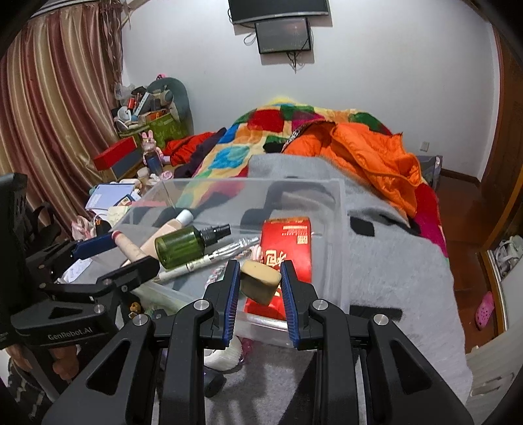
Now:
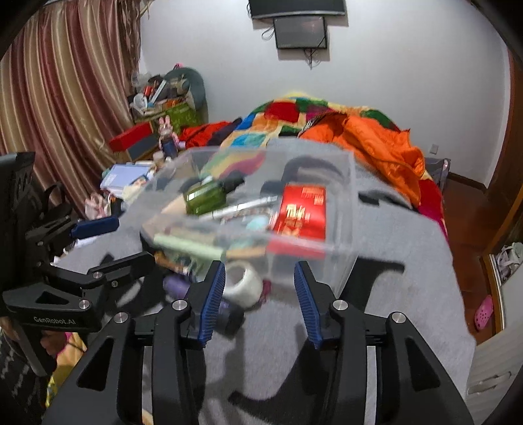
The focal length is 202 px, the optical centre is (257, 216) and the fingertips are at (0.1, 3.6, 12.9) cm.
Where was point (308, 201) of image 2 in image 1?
[291, 240]
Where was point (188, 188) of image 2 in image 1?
[163, 223]
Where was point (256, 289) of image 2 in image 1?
[233, 356]
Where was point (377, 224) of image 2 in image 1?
[372, 260]
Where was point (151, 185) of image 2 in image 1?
[128, 218]
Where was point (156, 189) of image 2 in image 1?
[132, 223]
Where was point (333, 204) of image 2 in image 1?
[322, 236]
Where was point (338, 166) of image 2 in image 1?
[327, 187]
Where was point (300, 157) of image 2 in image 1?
[284, 179]
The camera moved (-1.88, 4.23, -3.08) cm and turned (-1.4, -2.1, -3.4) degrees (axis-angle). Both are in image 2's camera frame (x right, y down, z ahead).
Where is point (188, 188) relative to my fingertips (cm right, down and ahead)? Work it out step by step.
Match in image 1: (163, 223)
Lens distortion: small
Without the rotation = (163, 223) rotated by (1.4, 2.1, 3.4) degrees = (172, 213)
Shift in y = 213 - 188 = 25 px
Pixels from centre = 213 - 216 = -3 px
Depth = (focal length * move down - pixels from centre * move ahead) / shift = (202 * 4.23 - (-3) * (-3.08)) / 25 = (854.46 - 9.24) / 25 = 845.22 / 25 = 33.8 cm
Right of the camera ≈ -12.2 cm
Down from the camera ≈ -5.0 cm
Offset = (right, down, depth) - fingertips = (-12.2, -5.0, 33.8) - (0.1, 3.6, 12.9) = (-12.3, -8.6, 20.9) cm
Between the fingers? no
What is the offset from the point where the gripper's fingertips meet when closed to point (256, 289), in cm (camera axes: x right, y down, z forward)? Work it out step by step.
Match in image 1: (233, 356)
Lens distortion: too large to triangulate
Estimated depth ≈ 16.7 cm
Right of the camera ≈ -0.1 cm
Down from the camera ≈ 6.3 cm
Offset = (right, down, depth) - fingertips = (-0.1, 6.3, 16.7) - (0.1, 3.6, 12.9) = (-0.2, 2.7, 3.8) cm
Between the fingers? no
